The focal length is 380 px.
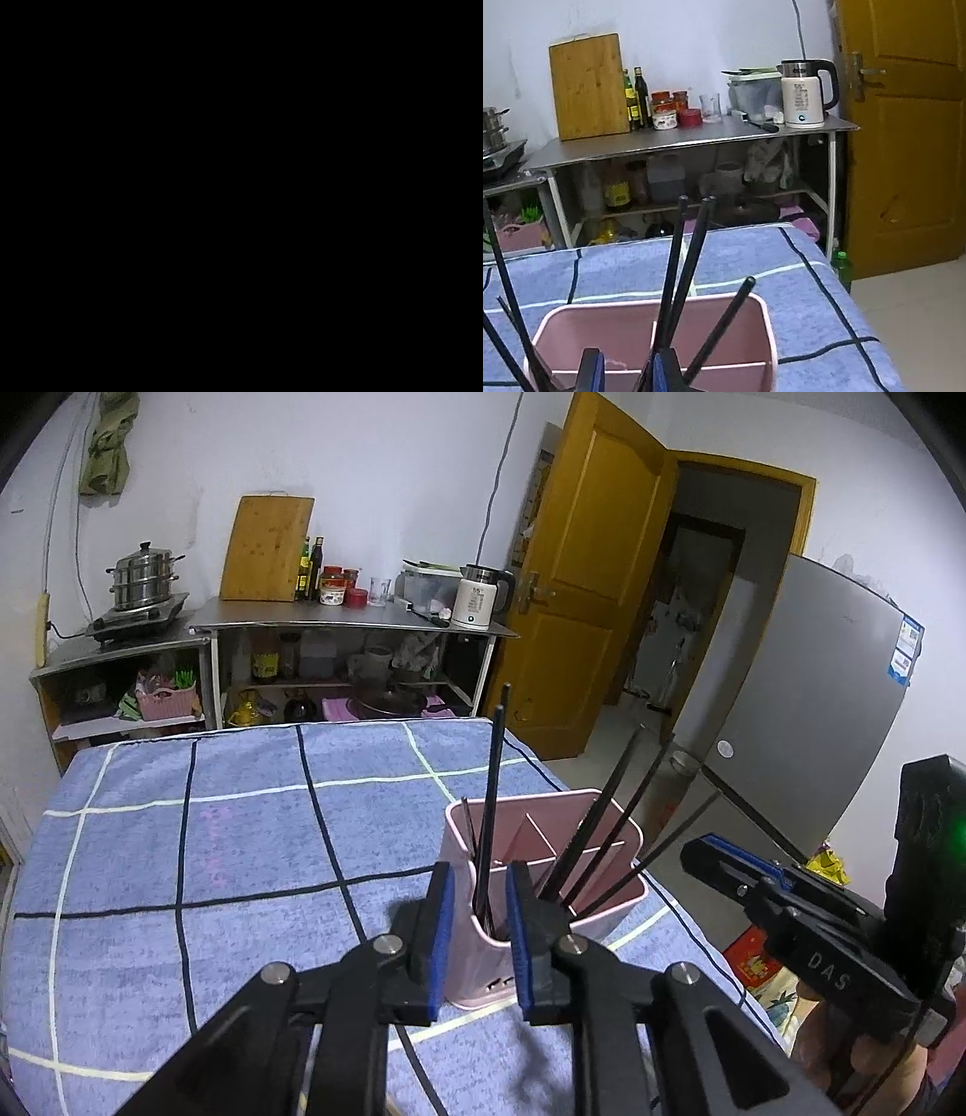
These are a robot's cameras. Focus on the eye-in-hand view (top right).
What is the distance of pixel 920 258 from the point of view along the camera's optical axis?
1.716 meters

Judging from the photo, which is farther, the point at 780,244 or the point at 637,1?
the point at 637,1

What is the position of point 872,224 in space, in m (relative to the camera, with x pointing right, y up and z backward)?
(0.652, -0.093, -1.576)

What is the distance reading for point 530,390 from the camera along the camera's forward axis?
17.8cm

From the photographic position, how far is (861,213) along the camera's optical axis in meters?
1.541

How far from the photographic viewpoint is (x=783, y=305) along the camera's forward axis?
436 mm

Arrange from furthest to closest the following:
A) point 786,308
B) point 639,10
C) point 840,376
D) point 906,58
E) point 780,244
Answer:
1. point 639,10
2. point 906,58
3. point 780,244
4. point 786,308
5. point 840,376

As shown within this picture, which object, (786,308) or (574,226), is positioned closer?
(786,308)

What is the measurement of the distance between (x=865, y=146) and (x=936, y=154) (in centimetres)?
41.9

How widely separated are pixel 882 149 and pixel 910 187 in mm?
243

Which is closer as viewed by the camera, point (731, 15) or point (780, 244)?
point (780, 244)

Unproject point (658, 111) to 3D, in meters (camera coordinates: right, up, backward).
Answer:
(-0.256, 0.349, -1.530)

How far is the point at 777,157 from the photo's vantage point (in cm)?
158.8

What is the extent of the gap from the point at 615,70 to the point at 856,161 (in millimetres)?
1023

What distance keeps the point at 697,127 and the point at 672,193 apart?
317 mm

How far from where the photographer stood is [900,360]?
118.2 centimetres

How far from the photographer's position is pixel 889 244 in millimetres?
1637

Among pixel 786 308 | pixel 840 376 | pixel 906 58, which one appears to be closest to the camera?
pixel 840 376

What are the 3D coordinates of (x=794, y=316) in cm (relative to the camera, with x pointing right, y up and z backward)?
(8.4, -13.2, -41.7)

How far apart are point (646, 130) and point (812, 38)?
88.7 cm

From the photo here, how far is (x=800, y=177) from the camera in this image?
1.716 meters

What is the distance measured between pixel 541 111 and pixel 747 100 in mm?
884

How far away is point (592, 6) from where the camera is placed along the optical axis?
1.431 metres
